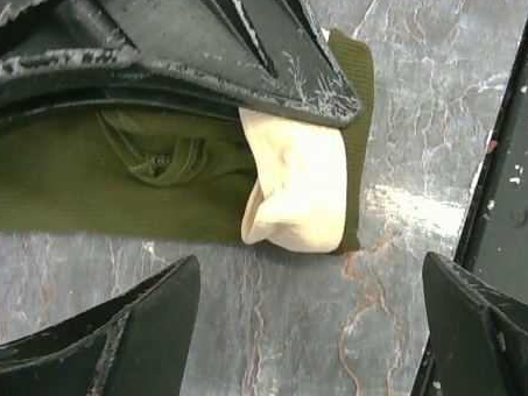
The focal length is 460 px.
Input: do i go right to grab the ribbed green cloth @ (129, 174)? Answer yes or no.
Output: No
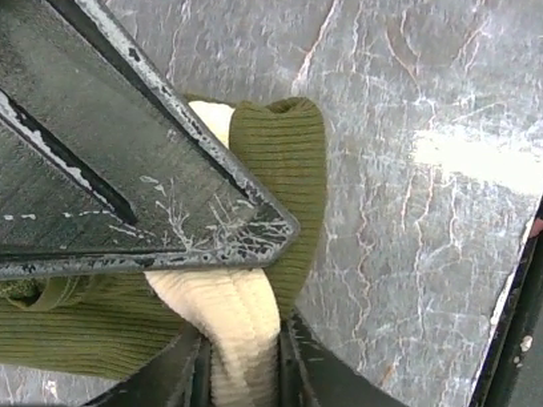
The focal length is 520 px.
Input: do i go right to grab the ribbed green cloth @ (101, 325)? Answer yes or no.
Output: No
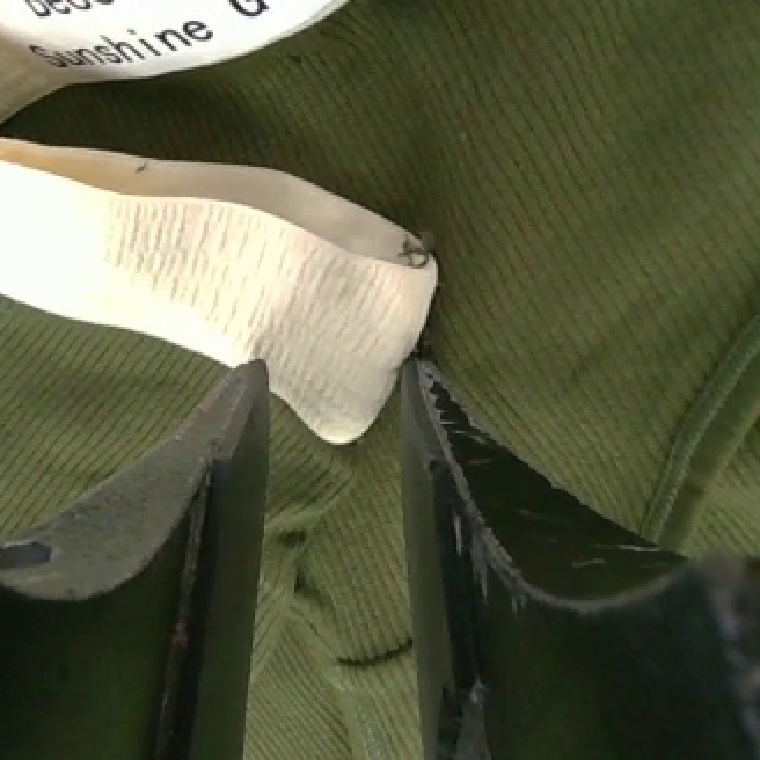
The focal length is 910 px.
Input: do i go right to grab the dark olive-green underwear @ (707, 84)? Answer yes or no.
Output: Yes
